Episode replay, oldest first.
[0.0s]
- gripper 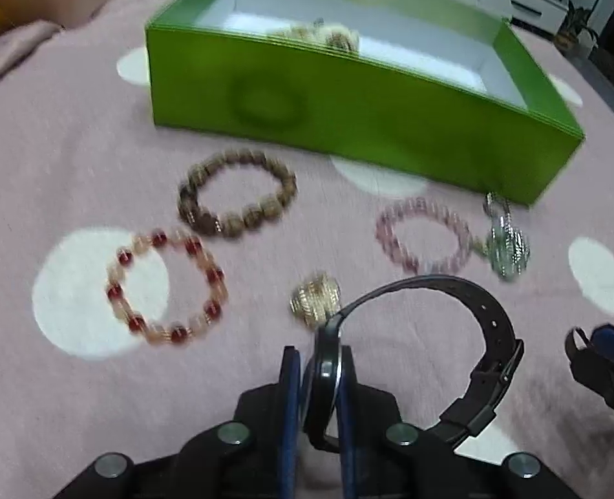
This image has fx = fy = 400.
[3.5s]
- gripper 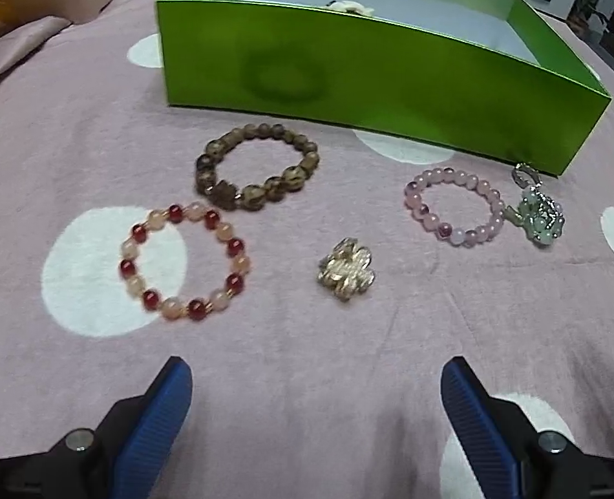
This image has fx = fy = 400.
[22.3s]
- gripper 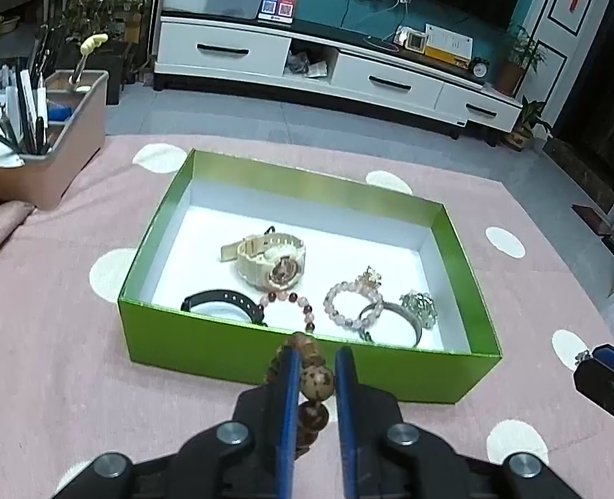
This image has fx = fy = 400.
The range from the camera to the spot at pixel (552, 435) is 11.8 inches.
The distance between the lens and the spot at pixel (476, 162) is 77.4 inches.
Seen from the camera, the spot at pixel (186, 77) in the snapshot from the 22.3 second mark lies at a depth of 66.5 inches.
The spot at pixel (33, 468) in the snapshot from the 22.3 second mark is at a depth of 7.3 inches.
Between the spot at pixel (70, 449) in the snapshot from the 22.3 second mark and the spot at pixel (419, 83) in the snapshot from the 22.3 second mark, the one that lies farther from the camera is the spot at pixel (419, 83) in the snapshot from the 22.3 second mark.
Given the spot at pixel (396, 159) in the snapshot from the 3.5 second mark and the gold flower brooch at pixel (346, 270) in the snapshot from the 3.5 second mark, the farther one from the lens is the spot at pixel (396, 159) in the snapshot from the 3.5 second mark.
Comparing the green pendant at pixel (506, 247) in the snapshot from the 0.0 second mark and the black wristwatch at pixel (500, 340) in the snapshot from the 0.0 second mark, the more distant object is the green pendant.
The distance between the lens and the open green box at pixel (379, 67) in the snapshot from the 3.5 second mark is 7.7 inches.
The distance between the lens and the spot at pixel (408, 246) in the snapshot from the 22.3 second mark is 17.9 inches.
